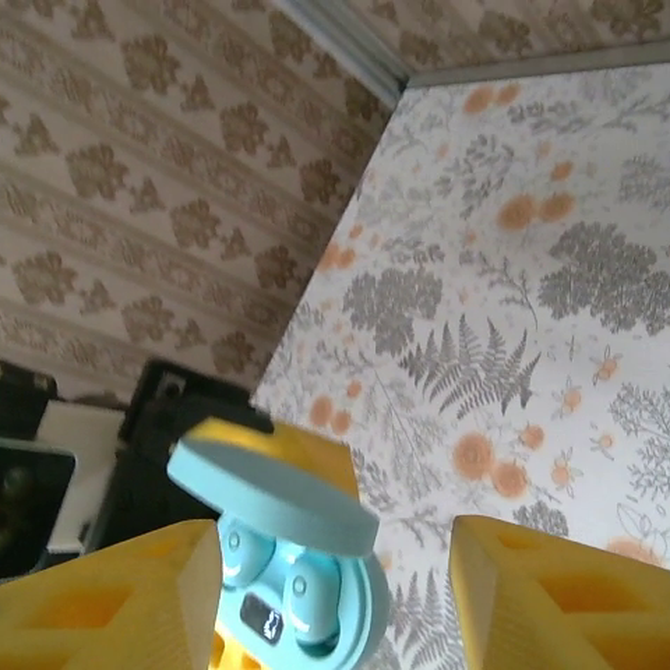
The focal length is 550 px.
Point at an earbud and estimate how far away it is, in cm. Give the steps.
Location: (311, 593)
Edge pixels: (284, 598), (338, 598)
Span in pixels = 338 - 284 = 54 px
Physical span ≈ 1.4 cm
Distance from the camera = focal length * physical span / span in pixels = 550 * 1.4 / 54 = 14.3 cm
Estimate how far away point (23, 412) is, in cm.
17.1
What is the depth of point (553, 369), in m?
0.447
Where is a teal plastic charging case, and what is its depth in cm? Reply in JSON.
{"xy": [314, 531], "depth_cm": 11.6}
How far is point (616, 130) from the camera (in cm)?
48.1
